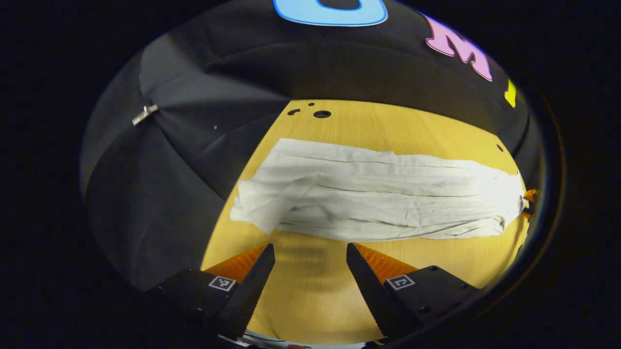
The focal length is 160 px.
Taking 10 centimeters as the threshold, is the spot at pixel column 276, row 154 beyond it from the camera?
Yes
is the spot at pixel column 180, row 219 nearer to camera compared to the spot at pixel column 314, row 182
No
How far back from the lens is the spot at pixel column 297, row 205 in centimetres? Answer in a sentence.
From where the picture was taken, the spot at pixel column 297, row 205 is about 23.4 centimeters away.
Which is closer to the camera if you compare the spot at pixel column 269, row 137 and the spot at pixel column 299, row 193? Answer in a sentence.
Looking at the spot at pixel column 269, row 137 and the spot at pixel column 299, row 193, what sits nearer the lens is the spot at pixel column 299, row 193.
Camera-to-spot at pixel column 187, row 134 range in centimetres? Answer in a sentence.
From where the picture was taken, the spot at pixel column 187, row 134 is about 40.6 centimeters away.
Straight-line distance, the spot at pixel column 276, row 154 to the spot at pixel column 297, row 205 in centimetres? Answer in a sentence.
Measured point to point, the spot at pixel column 276, row 154 and the spot at pixel column 297, row 205 are 14.7 centimeters apart.
